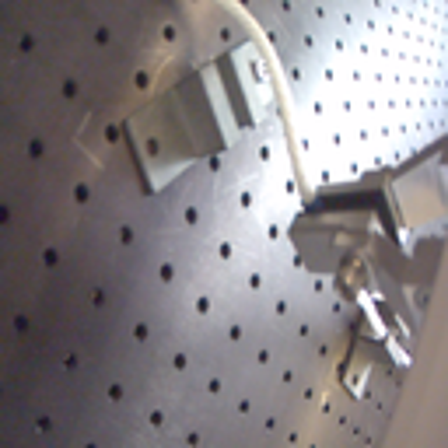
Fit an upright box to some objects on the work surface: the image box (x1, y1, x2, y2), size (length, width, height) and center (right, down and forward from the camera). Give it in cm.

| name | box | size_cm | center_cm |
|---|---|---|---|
| gray metal bracket | [126, 42, 273, 192] | [8.6, 2.9, 2.8] | [-0.3, -4.3, 17.1] |

